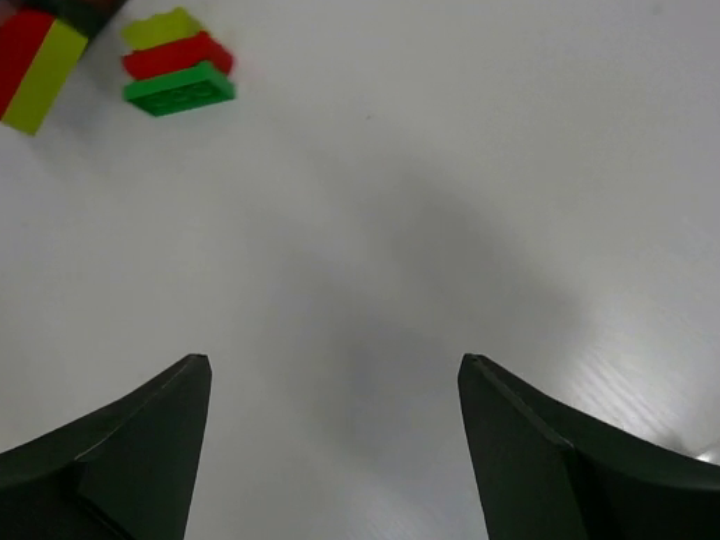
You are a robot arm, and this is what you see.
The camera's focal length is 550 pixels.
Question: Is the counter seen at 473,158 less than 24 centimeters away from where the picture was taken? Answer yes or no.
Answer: No.

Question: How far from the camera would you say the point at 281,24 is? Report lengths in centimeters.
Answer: 34.7 centimeters.

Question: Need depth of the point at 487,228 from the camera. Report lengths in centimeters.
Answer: 29.6 centimeters.

